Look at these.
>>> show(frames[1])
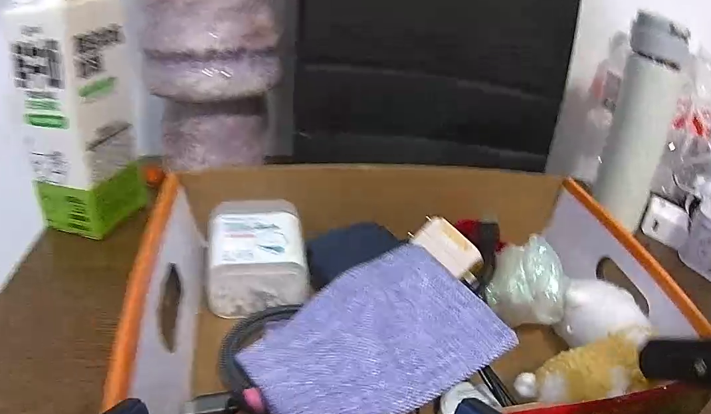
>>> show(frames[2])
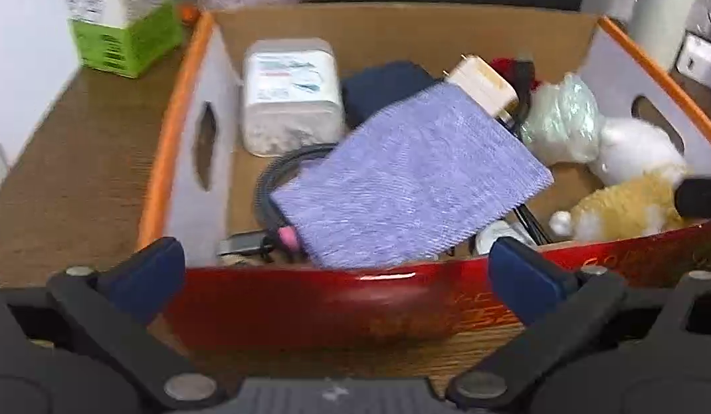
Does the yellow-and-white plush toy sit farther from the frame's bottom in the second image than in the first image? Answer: yes
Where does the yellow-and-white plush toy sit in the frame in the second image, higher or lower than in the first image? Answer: higher
